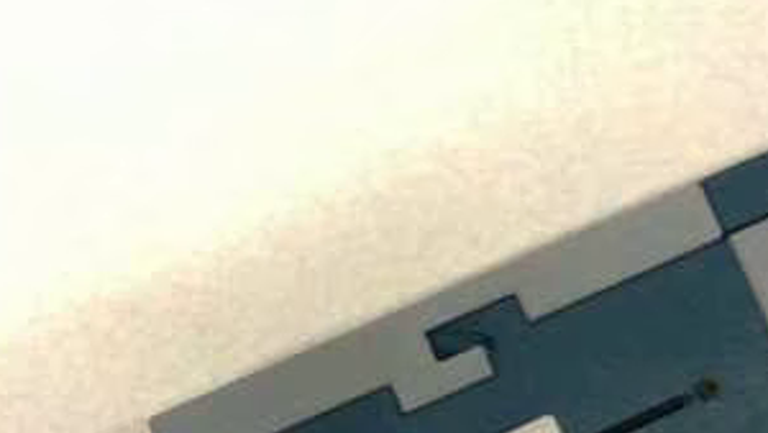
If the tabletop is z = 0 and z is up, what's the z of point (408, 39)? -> ~0.0 cm
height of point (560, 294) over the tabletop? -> ~8.6 cm
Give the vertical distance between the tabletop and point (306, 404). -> ~8.6 cm
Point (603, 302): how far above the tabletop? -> ~8.6 cm
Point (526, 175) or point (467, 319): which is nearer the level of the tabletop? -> point (526, 175)
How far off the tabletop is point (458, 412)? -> ~8.6 cm
